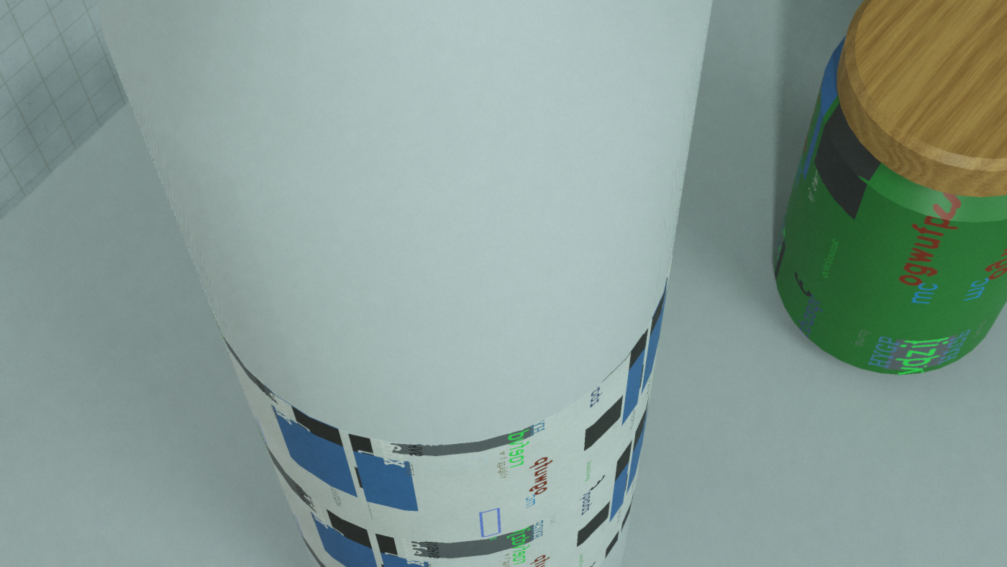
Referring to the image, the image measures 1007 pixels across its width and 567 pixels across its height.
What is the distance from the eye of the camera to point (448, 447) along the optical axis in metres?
0.267

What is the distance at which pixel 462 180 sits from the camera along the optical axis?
0.196 meters

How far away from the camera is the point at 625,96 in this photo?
0.201 metres

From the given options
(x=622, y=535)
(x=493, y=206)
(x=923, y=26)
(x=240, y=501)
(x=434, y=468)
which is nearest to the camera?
(x=493, y=206)

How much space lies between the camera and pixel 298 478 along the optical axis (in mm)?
312

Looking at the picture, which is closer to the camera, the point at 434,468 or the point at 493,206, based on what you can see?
the point at 493,206

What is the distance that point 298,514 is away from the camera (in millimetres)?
349

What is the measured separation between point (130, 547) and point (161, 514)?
0.012m

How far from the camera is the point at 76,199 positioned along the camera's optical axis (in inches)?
18.67

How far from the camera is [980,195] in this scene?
1.165 ft

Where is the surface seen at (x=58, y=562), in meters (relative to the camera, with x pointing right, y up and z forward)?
(-0.121, -0.076, 0.419)

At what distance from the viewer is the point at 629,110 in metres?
0.202

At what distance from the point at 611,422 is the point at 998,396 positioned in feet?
0.614

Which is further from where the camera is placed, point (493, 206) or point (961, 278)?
point (961, 278)

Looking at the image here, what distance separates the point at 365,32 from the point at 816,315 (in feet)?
0.877

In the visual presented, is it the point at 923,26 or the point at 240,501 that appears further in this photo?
the point at 240,501

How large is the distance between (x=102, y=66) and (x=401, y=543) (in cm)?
58.4

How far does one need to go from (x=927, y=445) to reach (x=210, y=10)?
296mm

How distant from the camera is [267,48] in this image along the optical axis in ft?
0.619

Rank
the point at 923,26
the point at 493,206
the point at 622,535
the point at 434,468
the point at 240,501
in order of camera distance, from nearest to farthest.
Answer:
the point at 493,206 → the point at 434,468 → the point at 923,26 → the point at 622,535 → the point at 240,501

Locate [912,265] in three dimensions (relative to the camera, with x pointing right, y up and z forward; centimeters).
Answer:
(10.1, 0.4, 38.2)

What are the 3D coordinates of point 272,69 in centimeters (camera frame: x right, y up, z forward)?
(-2.9, 2.6, 19.0)

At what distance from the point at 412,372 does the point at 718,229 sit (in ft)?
0.788
